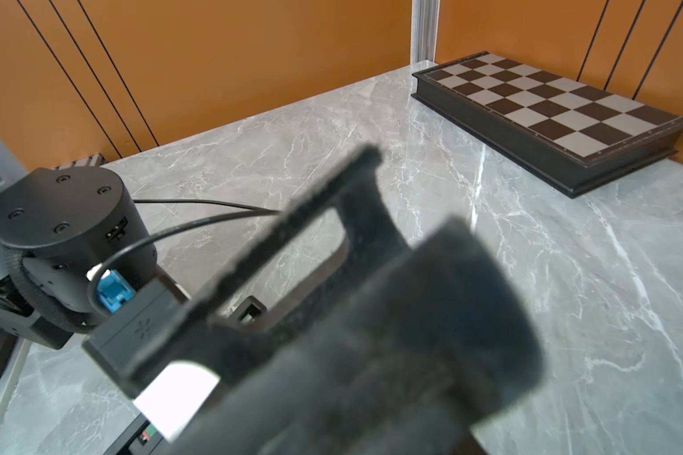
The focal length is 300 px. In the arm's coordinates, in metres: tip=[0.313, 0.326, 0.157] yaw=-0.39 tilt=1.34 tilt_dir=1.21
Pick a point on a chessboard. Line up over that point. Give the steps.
Chessboard: at (603, 134)
Where the gripper would land: below the image
Gap right in the image ≈ 0.297 m
Gap up in the image ≈ 0.261 m
Image right, in the arm's axes = (cos(yaw), sin(yaw)) = (cos(-0.39), sin(-0.39)) = (0.925, -0.380)
Image up, in the arm's axes = (-sin(yaw), cos(yaw)) = (0.380, 0.925)
Move = gap right × image right + gap up × image up = 0.297 × (0.925, -0.380) + 0.261 × (0.380, 0.925) = (0.374, 0.129) m
New position = tip + move = (0.313, 0.326) + (0.374, 0.129) = (0.687, 0.455) m
Distance to move = √(0.374² + 0.129²) = 0.396 m
Lined up before the move (within 0.02 m)? 0.396 ≥ 0.02, so no
